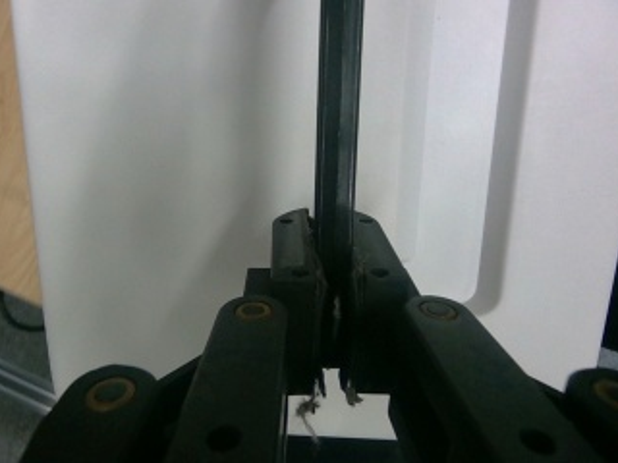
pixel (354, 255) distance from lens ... 3.6 inches
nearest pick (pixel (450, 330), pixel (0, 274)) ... pixel (450, 330)
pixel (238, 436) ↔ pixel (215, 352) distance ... 0.6 inches
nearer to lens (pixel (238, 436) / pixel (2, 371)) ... pixel (238, 436)
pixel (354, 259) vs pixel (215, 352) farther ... pixel (354, 259)
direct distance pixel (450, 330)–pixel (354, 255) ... 1.0 inches
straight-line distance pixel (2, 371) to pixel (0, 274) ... 36.6 inches
